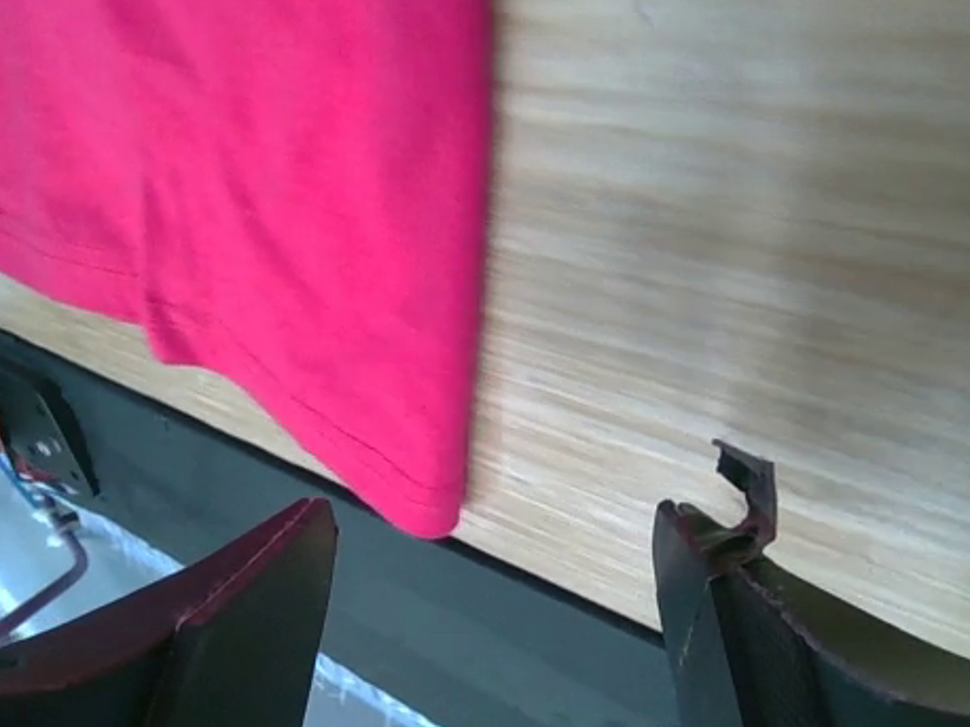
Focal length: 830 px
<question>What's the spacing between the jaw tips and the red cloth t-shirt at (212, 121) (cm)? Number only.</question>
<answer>11.9</answer>
